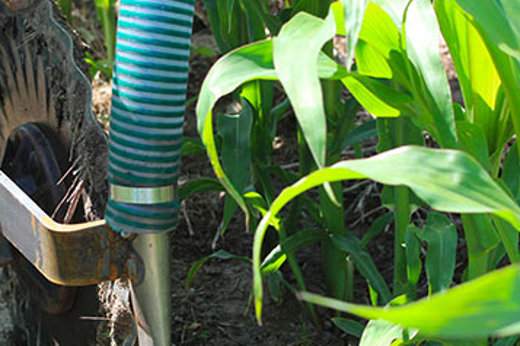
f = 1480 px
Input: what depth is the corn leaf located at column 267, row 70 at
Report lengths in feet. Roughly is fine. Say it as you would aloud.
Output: five feet
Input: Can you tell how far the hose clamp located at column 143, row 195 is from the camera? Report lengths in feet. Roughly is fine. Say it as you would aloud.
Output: five feet
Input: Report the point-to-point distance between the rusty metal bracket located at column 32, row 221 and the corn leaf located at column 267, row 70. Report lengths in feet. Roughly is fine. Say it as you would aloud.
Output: one foot
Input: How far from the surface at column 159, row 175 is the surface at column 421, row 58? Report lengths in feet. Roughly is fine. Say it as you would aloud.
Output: one foot
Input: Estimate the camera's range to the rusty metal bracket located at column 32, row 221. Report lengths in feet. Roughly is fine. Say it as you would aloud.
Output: five feet
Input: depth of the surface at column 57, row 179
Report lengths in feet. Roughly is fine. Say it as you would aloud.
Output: six feet
